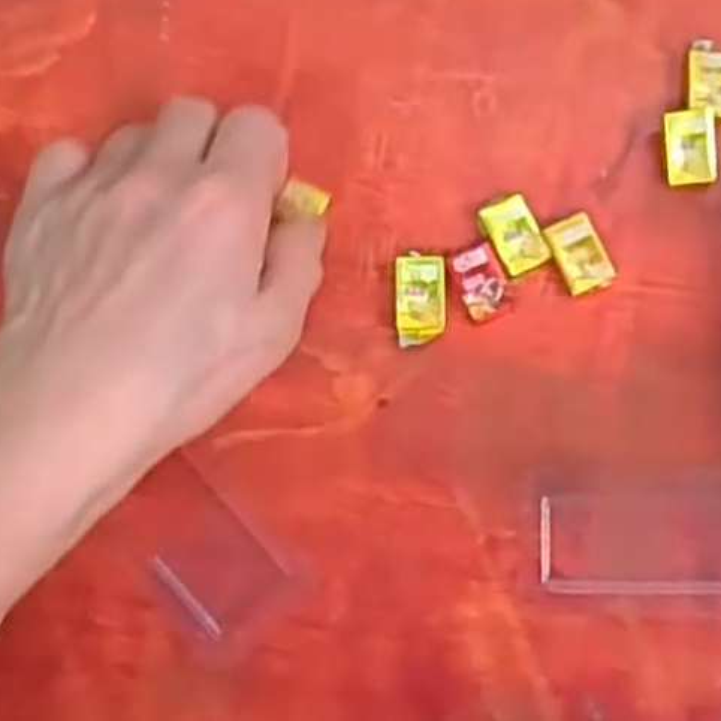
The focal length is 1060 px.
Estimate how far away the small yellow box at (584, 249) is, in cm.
36.9
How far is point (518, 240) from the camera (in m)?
0.364
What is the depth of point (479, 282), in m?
0.363
